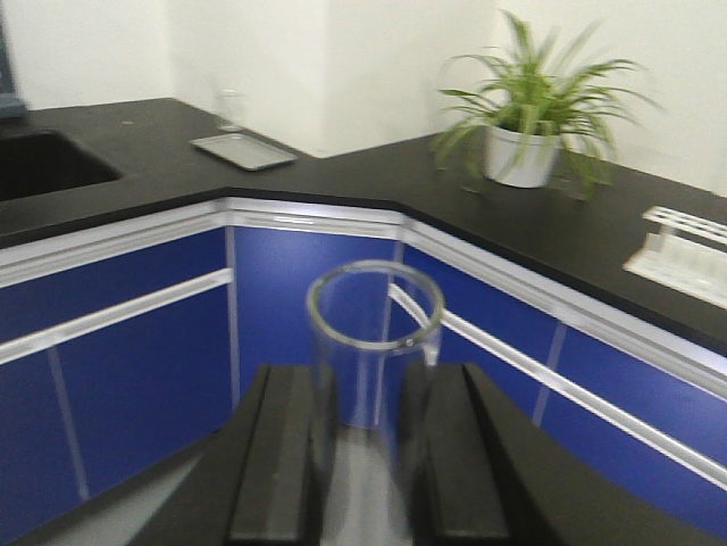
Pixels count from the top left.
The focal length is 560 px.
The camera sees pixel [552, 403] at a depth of 107cm.
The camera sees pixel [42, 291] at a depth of 99cm.
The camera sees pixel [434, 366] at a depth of 10cm.
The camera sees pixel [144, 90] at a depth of 172cm.
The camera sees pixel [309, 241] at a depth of 124cm.
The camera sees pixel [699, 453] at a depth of 90cm.
